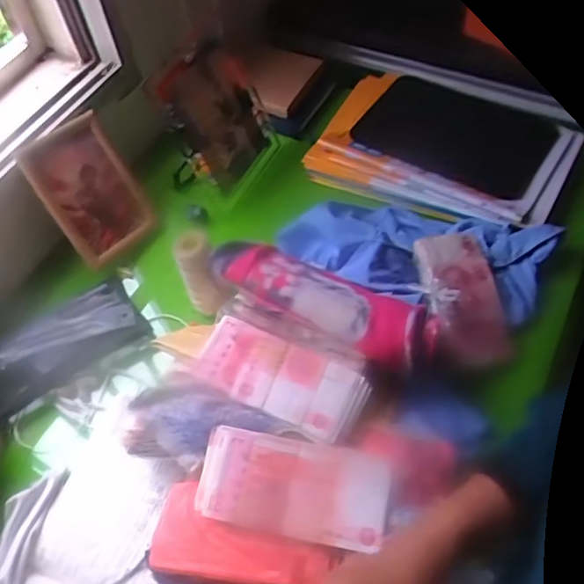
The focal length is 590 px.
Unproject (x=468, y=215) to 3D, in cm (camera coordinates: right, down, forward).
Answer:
(25.6, -11.0, 86.0)

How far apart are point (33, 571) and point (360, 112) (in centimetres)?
89.4

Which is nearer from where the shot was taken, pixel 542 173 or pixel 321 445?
pixel 321 445

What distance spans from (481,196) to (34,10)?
0.775 m

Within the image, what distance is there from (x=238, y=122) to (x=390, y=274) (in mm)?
400

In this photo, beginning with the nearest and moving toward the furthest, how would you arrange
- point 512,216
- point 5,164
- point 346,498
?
point 346,498 < point 5,164 < point 512,216

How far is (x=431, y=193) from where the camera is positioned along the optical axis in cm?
87.4

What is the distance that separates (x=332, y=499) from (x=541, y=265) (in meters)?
0.456

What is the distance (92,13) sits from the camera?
0.895m

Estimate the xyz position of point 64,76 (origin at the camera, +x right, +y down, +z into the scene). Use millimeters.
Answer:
(-382, -363, 995)

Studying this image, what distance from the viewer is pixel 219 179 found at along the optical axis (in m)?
0.953

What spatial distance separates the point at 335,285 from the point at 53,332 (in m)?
0.381

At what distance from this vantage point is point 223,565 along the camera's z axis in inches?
21.23

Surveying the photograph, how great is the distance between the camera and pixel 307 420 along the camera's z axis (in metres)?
0.608

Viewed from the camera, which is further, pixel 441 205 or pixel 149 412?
pixel 441 205

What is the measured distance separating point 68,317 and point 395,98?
0.704 metres

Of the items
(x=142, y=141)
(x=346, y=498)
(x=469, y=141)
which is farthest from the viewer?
(x=469, y=141)

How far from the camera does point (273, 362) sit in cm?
64.4

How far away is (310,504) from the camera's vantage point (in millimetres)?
563

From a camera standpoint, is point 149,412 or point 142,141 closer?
point 149,412

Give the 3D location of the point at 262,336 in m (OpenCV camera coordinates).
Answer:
(-0.033, 0.050, 0.662)

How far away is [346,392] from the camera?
63.0cm

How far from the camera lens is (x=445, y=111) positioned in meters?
1.106
